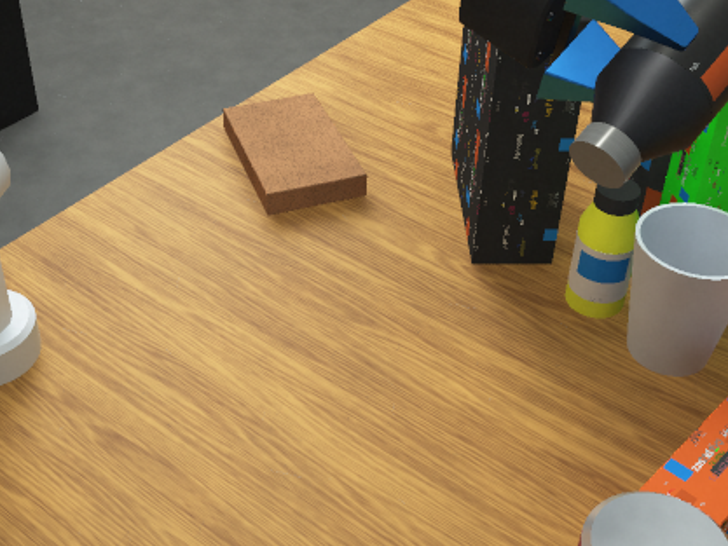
Which object has the greater depth, the bottle seen at (604, 252) or the box seen at (294, 154)? Use a full sentence.
=> In terms of distance to the camera, between the bottle seen at (604, 252) and the box seen at (294, 154) the larger belongs to the box.
From the camera's point of view, how much farther is pixel (311, 86) than pixel (662, 328)? Use a full sentence.
=> With pixel (662, 328) set to zero depth, pixel (311, 86) sits at 31.3 cm.
Judging from the image, how far is pixel (337, 191) from the box seen at (294, 154)? Use a full sentence.
=> The distance from pixel (337, 191) to the box seen at (294, 154) is 5.4 cm.
Farther one, pixel (306, 279) or pixel (128, 60)? Use a full sentence.
=> Of the pair pixel (306, 279) and pixel (128, 60), the one farther out is pixel (128, 60).
